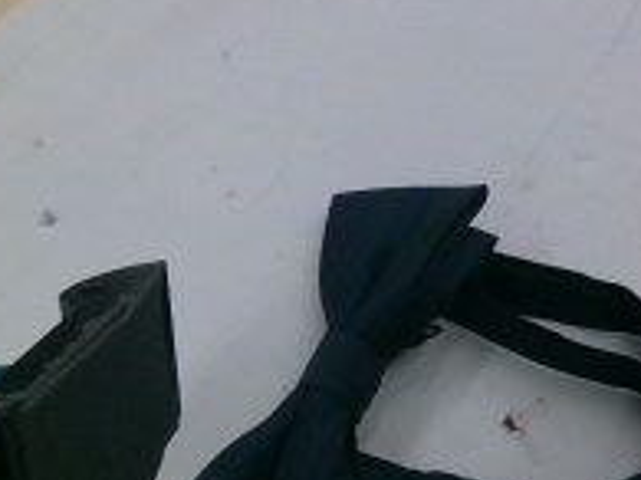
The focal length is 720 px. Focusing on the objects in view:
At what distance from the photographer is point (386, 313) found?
0.177 meters

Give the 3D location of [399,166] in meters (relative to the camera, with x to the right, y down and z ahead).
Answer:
(0.026, -0.023, 0.227)

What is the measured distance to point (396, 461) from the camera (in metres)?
0.177

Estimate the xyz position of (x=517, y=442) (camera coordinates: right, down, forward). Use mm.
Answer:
(50, 51, 175)

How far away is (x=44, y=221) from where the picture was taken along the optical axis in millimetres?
236

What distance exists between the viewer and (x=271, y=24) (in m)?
0.270

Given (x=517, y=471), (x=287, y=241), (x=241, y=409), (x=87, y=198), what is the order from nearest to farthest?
1. (x=517, y=471)
2. (x=241, y=409)
3. (x=287, y=241)
4. (x=87, y=198)

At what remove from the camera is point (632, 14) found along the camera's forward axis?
0.811 feet

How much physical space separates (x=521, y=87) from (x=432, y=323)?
9.7 centimetres

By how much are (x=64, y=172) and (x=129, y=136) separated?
24 millimetres

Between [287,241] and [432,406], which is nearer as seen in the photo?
[432,406]

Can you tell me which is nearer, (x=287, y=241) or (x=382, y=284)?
(x=382, y=284)

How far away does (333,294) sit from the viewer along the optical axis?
190mm

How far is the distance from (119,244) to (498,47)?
14.3 centimetres

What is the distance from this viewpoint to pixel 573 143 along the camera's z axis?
222 mm

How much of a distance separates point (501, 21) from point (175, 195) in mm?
130

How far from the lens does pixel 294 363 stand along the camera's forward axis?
196mm
